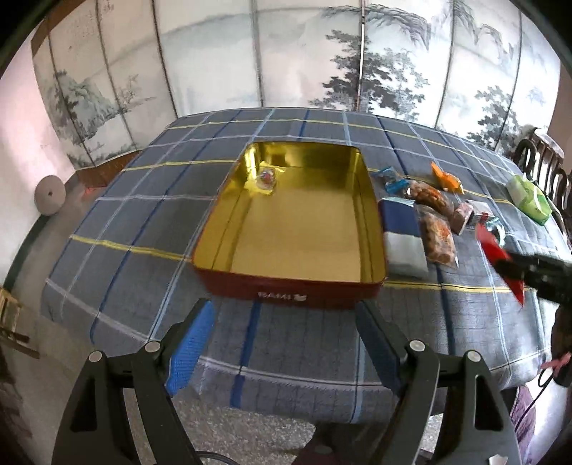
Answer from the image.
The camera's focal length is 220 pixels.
- the point at 452,114 camera range (cm): 80.5
- depth excess of the point at 467,174 over the point at 114,255 (cm): 10.3
- line length the point at 114,255 to the point at 467,174 (cm): 70.4
